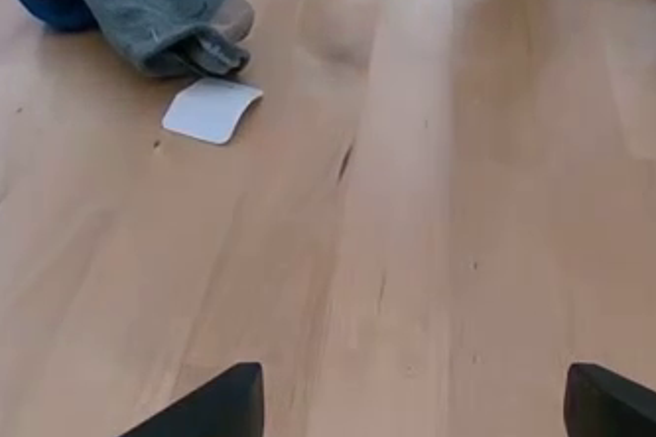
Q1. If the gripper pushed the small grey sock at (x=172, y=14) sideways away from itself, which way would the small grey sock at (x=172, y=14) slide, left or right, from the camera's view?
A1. left

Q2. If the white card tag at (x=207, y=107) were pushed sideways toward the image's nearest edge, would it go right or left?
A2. left

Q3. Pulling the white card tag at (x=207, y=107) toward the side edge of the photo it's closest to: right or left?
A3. left

